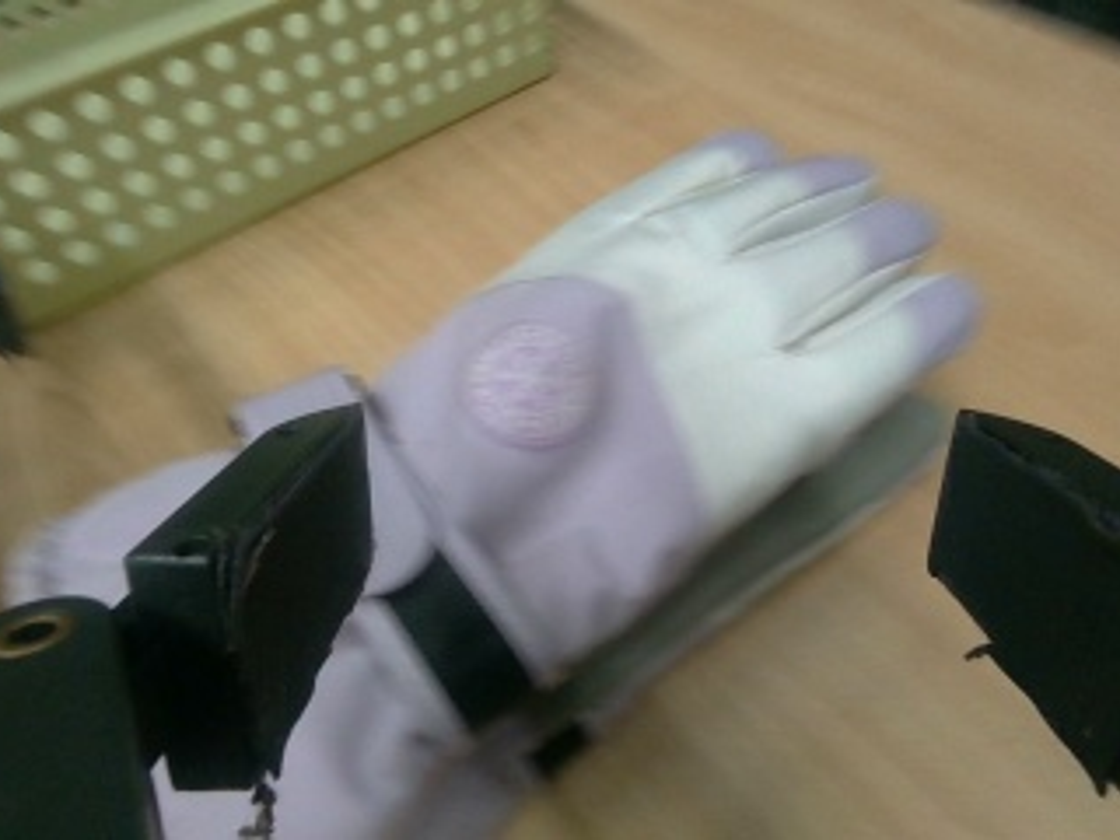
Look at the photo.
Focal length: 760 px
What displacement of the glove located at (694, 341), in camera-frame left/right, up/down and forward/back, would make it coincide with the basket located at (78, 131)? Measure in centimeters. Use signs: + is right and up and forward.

-19.1, 7.6, 6.7

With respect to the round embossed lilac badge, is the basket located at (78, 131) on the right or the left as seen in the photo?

left

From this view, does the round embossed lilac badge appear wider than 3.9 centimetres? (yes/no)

no

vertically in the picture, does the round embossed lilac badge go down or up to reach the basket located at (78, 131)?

up

